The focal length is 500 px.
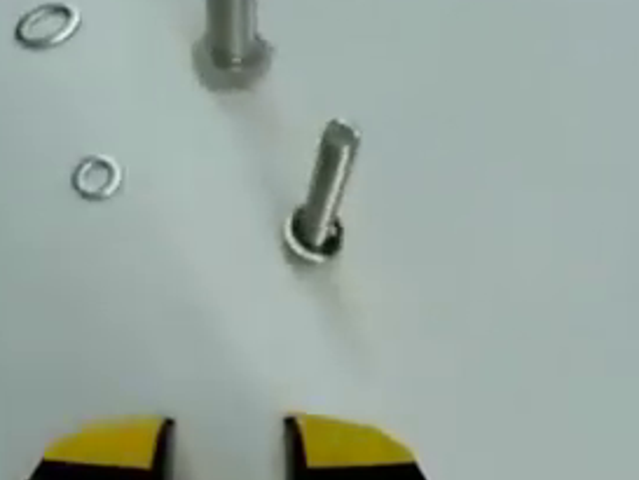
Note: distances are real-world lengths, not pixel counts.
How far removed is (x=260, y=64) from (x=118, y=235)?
0.093m

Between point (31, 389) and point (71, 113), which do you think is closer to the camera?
point (31, 389)

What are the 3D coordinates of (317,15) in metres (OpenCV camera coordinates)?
(0.002, -0.112, 0.232)

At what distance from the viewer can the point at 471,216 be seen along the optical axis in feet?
0.616

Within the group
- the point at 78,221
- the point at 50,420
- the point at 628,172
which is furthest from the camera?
the point at 628,172

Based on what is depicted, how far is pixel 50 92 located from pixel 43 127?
0.021 meters

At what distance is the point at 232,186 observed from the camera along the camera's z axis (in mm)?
178

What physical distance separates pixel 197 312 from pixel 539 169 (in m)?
0.155

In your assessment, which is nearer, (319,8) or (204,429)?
(204,429)

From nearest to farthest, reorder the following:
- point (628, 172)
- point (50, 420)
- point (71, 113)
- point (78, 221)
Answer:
point (50, 420), point (78, 221), point (71, 113), point (628, 172)

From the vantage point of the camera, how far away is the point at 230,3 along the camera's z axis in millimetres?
168

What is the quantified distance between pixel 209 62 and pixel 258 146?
5.2cm

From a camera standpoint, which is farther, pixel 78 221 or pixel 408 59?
pixel 408 59

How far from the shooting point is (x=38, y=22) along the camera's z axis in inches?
8.17

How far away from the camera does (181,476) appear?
131mm

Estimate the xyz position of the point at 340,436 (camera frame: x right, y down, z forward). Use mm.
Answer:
(6, 41, 100)

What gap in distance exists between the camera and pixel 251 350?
5.99 inches

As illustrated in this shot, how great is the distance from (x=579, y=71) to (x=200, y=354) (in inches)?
9.76

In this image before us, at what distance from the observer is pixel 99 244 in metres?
0.160

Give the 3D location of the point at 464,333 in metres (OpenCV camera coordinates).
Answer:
(0.051, 0.032, 0.165)

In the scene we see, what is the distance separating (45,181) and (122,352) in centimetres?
7.6

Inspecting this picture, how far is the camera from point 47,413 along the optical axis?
0.131m

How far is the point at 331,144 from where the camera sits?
0.392 ft
